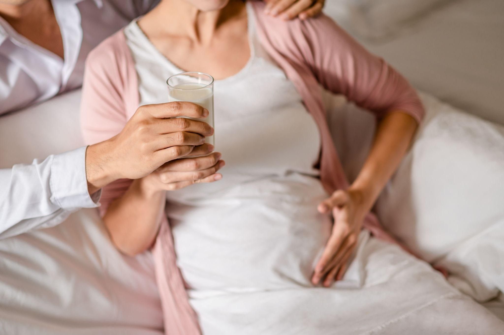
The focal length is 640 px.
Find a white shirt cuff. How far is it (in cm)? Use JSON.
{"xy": [71, 181], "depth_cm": 89.0}
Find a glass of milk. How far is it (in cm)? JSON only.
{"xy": [194, 93], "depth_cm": 83.8}
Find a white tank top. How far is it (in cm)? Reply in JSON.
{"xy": [252, 182], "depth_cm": 105.7}
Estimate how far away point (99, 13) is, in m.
1.14
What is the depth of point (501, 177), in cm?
102.0
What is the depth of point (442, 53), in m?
1.46
